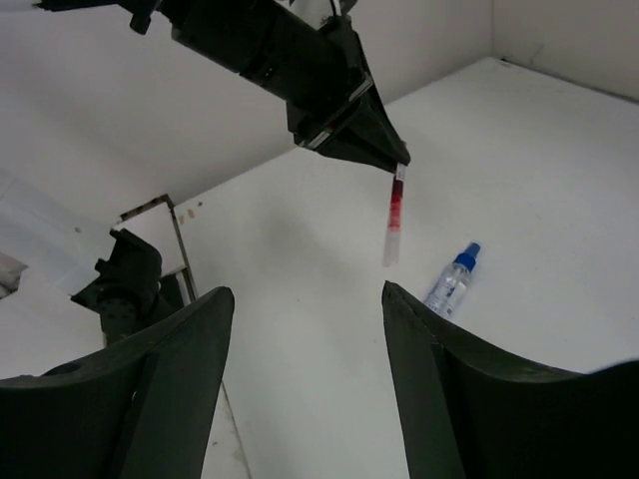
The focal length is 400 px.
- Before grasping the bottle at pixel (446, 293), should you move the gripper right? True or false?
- True.
